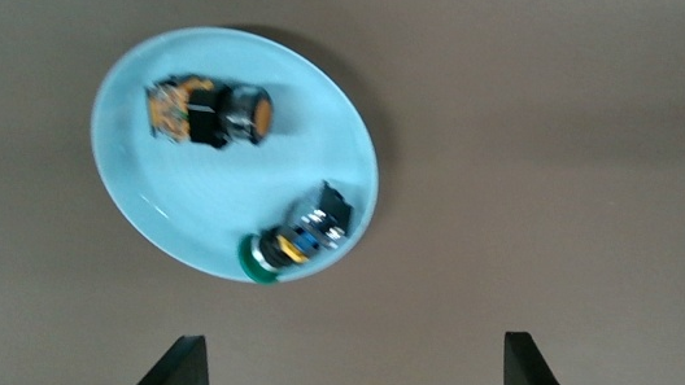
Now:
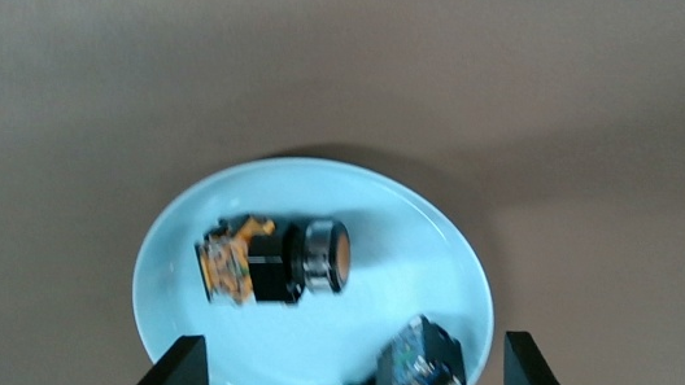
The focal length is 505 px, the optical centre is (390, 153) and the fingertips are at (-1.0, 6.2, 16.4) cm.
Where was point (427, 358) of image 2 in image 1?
[320, 208]
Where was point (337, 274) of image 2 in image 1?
[257, 130]
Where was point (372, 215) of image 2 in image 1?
[293, 91]
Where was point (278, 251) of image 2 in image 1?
[211, 103]
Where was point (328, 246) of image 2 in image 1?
[251, 106]
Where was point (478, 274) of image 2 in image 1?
[368, 150]
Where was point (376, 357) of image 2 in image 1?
[284, 210]
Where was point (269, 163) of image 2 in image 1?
[211, 30]
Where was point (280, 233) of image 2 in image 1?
[216, 91]
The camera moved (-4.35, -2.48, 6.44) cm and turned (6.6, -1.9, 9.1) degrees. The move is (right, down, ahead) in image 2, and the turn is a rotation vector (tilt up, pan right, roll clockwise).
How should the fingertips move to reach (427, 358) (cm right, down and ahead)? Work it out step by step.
Match in image 1: (320, 208)
Lens distortion: small
Without the rotation = (320, 208) rotated by (-6.6, 1.9, -9.1) degrees = (350, 277)
Shift in y = 277 − 358 = -81 px
Pixels from centre = 277 − 153 = 124 px
Depth = (focal length × move down − pixels from centre × move ahead) / shift = (505 × (-2.48) − 124 × 6.44) / (-81) = (-1252.4 − 798.56) / (-81) = -2050.96 / (-81) = 25.3 cm
Right of the camera = (x − centre x) × depth / focal length = (427 − 390) × 25.3 / 505 = 1.9 cm
Down from the camera = (y − centre y) × depth / focal length = (358 − 153) × 25.3 / 505 = 10.3 cm
From the fingertips = (right, down, depth) − fingertips = (1.9, 10.3, 25.3) − (-1.0, 6.2, 16.4) = (2.9, 4.1, 8.9) cm
Between the fingers? no
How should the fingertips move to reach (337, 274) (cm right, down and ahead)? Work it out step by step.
Match in image 1: (257, 130)
Lens distortion: small
Without the rotation = (257, 130) rotated by (-6.6, 1.9, -9.1) degrees = (277, 208)
Shift in y = 208 − 274 = -66 px
Pixels from centre = 208 − 153 = 55 px
Depth = (focal length × move down − pixels from centre × move ahead) / shift = (505 × (-2.48) − 55 × 6.44) / (-66) = (-1252.4 − 354.2) / (-66) = -1606.6 / (-66) = 24.3 cm
Right of the camera = (x − centre x) × depth / focal length = (337 − 390) × 24.3 / 505 = -2.6 cm
Down from the camera = (y − centre y) × depth / focal length = (274 − 153) × 24.3 / 505 = 5.8 cm
From the fingertips = (right, down, depth) − fingertips = (-2.6, 5.8, 24.3) − (-1.0, 6.2, 16.4) = (-1.6, -0.4, 7.9) cm
Between the fingers? no
